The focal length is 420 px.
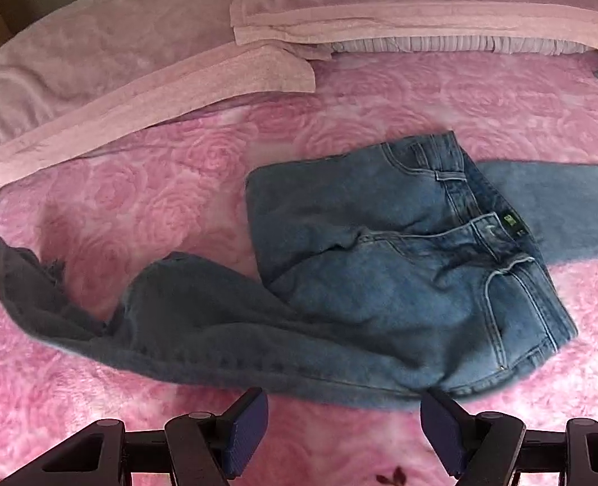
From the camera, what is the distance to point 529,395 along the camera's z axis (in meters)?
0.354

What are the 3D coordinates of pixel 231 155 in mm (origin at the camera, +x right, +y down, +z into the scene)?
(-102, -131, 612)

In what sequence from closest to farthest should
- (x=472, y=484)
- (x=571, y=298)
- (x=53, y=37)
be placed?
(x=472, y=484) → (x=571, y=298) → (x=53, y=37)

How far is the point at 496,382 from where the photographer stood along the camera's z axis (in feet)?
1.167

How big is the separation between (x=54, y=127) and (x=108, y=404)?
52.0cm

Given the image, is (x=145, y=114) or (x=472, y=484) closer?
(x=472, y=484)

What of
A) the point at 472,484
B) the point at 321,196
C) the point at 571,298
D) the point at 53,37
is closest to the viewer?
the point at 472,484

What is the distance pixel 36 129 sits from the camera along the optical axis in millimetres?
648

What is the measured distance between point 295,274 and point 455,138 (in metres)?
0.305

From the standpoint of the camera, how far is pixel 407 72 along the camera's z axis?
676 mm

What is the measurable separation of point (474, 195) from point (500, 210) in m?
0.040

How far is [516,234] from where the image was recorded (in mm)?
453

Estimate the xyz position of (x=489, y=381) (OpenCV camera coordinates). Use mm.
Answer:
(183, 131, 357)

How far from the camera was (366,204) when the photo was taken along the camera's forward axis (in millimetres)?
519

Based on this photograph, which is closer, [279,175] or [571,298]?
[571,298]

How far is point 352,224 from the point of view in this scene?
0.504 m

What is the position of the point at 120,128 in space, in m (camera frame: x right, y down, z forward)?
(-0.324, -0.213, 0.689)

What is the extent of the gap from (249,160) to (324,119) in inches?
5.26

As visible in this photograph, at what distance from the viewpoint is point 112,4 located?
691mm

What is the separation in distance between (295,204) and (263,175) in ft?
0.242

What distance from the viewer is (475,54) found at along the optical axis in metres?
0.696

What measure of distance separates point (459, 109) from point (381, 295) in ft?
1.210

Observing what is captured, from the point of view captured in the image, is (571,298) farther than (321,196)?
No
